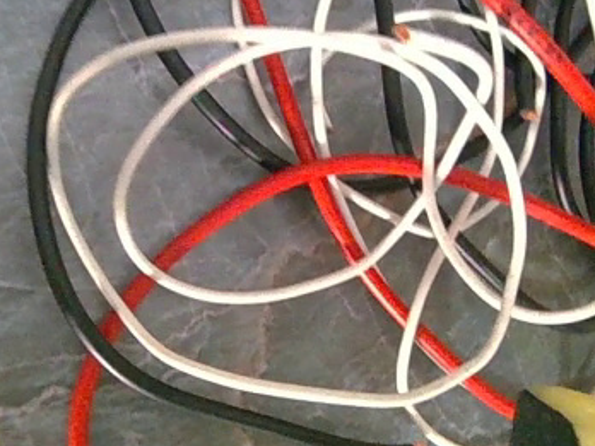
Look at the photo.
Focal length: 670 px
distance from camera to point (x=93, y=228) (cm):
11.2
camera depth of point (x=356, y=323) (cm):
13.2
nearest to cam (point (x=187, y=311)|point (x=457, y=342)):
point (x=187, y=311)
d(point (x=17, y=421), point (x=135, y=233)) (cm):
3.5
